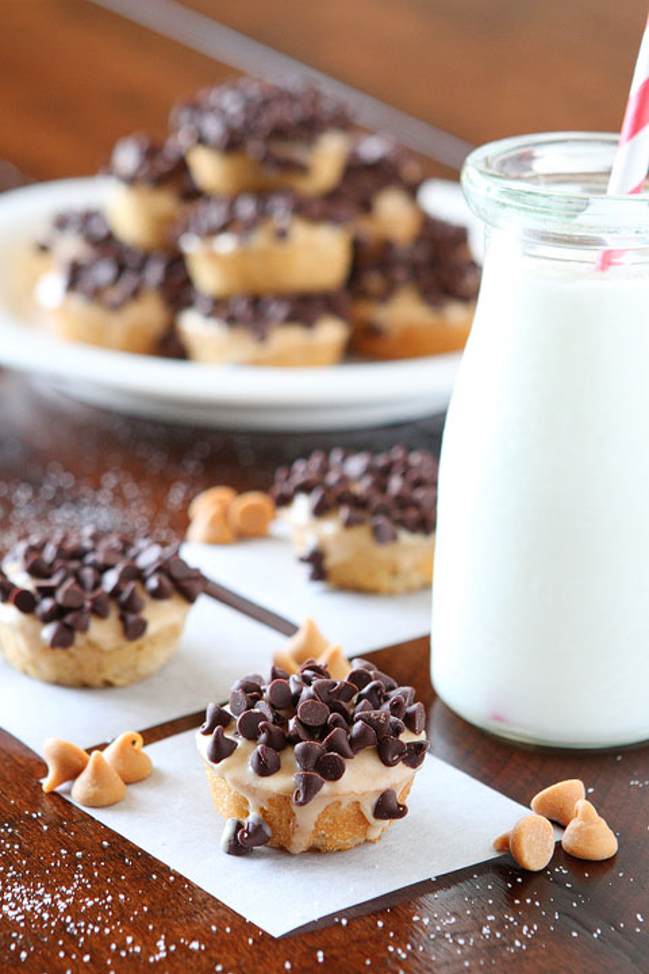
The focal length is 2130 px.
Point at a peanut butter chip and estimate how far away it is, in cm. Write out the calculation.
Pixel: (588, 835)
Edge pixels: (576, 805), (602, 858)
Span in the image = sqrt((602 - 576)**2 + (858 - 805)**2) = 59 px
Physical span ~ 1.1 cm
Depth = focal length * physical span / span in the image = 2130 * 1.1 / 59 = 39.7 cm
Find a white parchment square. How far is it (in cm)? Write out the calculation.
Pixel: (308, 877)
Edge pixels: (89, 812), (527, 812)
Span in the image = 527 - 89 = 438 px
Physical span ~ 8.6 cm
Depth = focal length * physical span / span in the image = 2130 * 8.6 / 438 = 41.8 cm
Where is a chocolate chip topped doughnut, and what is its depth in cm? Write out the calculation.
Pixel: (313, 755)
Edge pixels: (210, 777), (423, 733)
Span in the image = sqrt((423 - 210)**2 + (777 - 733)**2) = 217 px
Physical span ~ 4.2 cm
Depth = focal length * physical span / span in the image = 2130 * 4.2 / 217 = 41.2 cm
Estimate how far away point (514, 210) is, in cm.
42.9
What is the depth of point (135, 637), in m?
0.471
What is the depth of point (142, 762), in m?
0.438
